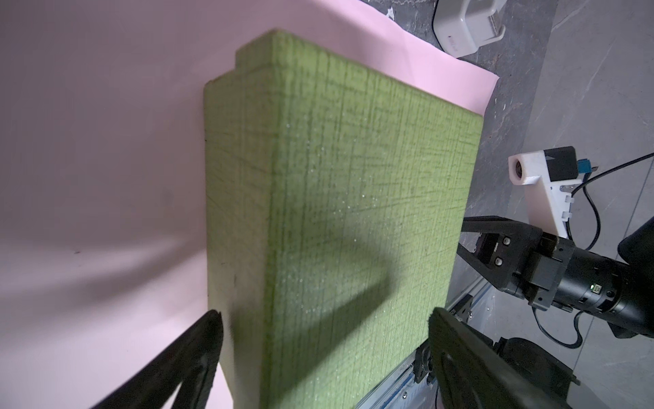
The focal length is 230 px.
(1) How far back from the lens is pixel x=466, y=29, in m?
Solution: around 0.195 m
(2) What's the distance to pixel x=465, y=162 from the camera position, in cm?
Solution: around 12.4 cm
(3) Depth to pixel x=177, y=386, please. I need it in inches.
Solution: around 2.7 in
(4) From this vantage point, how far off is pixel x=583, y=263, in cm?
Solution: around 21.7 cm
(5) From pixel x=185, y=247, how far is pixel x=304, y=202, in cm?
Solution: around 8.7 cm
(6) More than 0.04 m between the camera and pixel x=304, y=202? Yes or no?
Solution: yes
